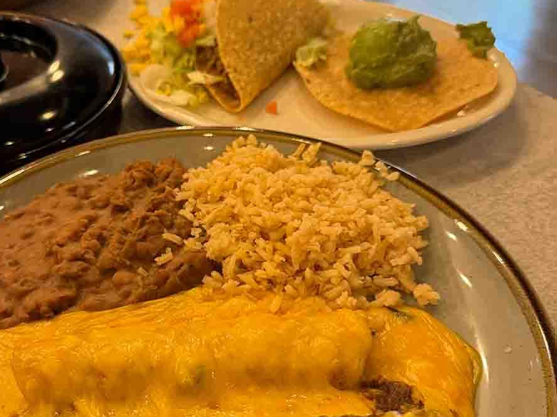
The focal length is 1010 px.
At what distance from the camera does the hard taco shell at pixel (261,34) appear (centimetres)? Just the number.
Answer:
68.0
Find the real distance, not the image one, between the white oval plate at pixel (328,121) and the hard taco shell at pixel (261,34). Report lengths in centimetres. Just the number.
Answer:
8.5
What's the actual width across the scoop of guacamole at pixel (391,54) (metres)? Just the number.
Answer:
0.057
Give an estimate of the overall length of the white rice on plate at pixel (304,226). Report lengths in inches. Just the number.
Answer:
5.0
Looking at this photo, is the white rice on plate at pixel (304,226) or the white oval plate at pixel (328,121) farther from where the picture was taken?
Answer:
white oval plate
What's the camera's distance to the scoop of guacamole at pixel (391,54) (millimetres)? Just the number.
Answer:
645
